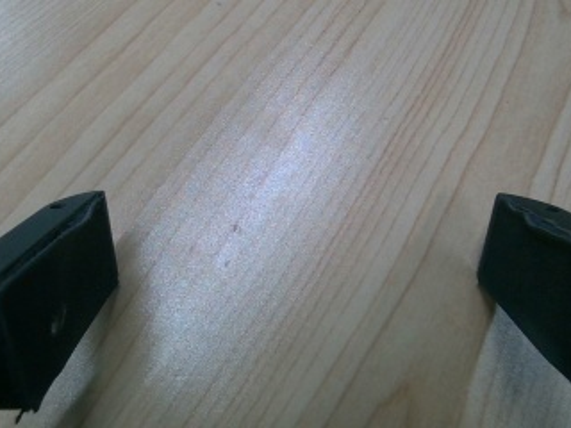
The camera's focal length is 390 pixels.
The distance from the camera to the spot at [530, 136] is 116 millimetres.
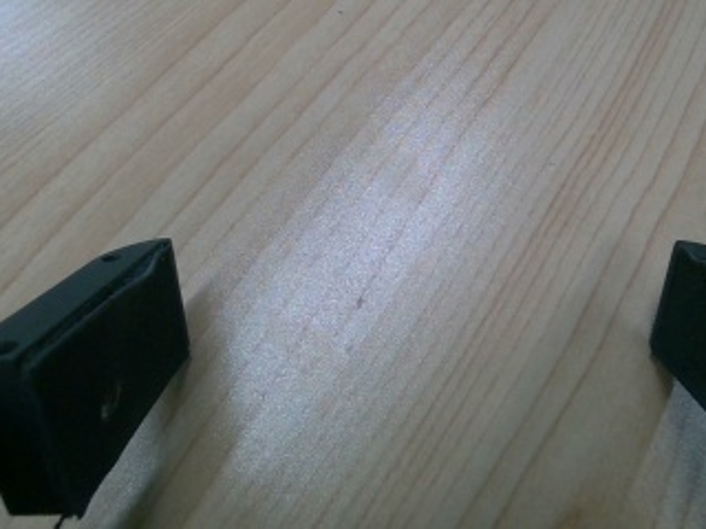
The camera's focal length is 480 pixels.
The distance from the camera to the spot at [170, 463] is 89 millimetres.
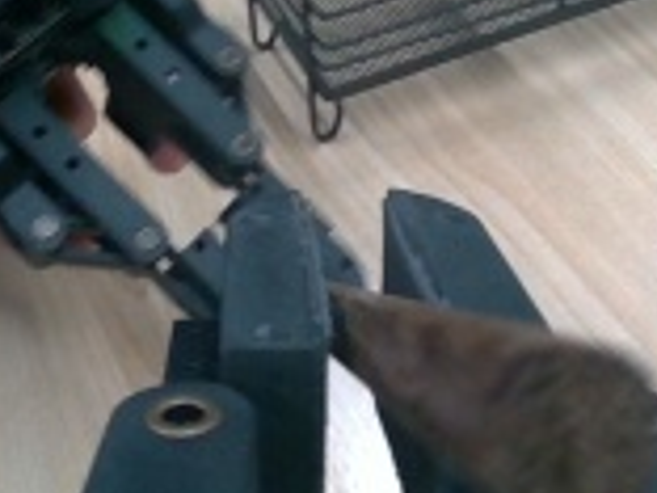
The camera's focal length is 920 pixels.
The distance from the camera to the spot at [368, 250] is 309 millimetres.
